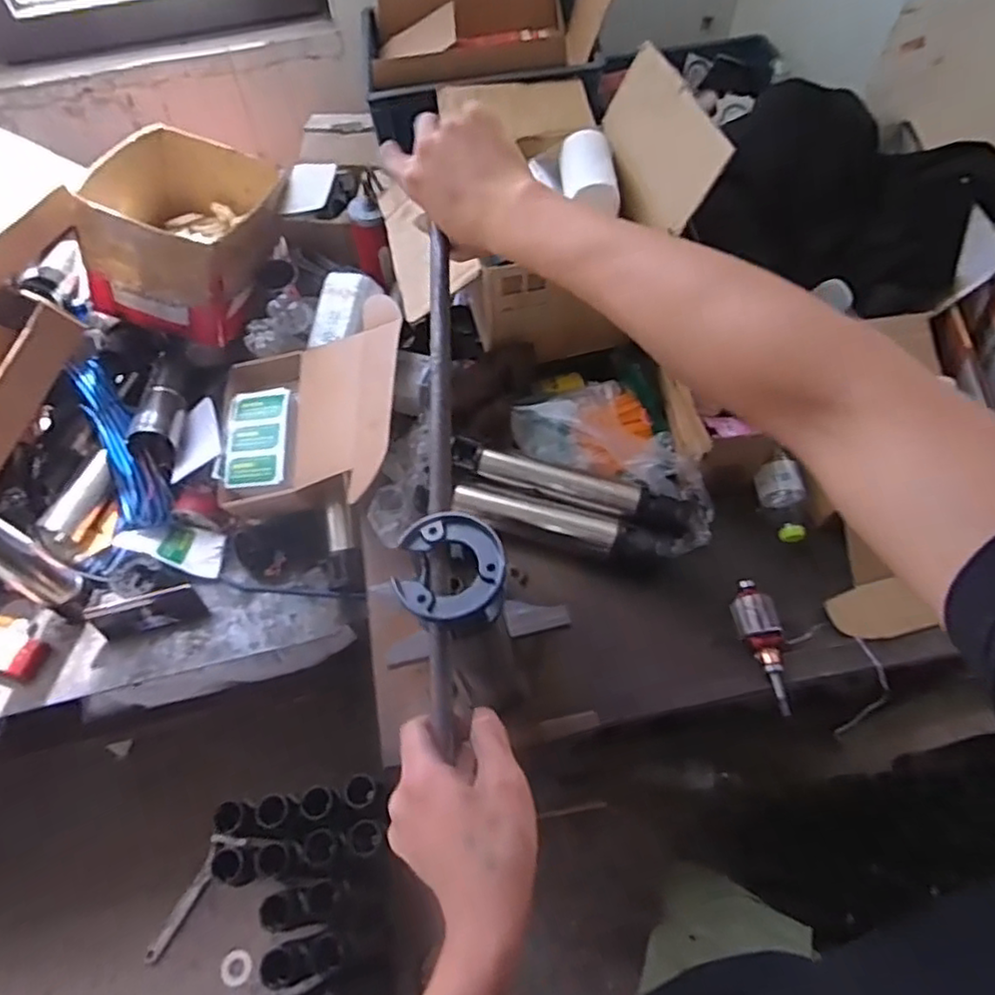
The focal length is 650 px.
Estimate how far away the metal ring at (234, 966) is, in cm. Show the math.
Endpoints: (236, 949), (236, 988)
Physical size ≈ 7.9 cm
Size in pixels = 988 − 949 = 39 px
Distance = focal length × physical size / size in pixels = 650 × 7.9 / 39 = 131.7 cm
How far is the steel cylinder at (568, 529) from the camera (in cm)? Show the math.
Endpoints: (453, 498), (656, 551)
Physical size ≈ 29.7 cm
Size in pixels = √((656 − 453)² + (551 − 498)²) = 210 px
Distance = focal length × physical size / size in pixels = 650 × 29.7 / 210 = 91.9 cm
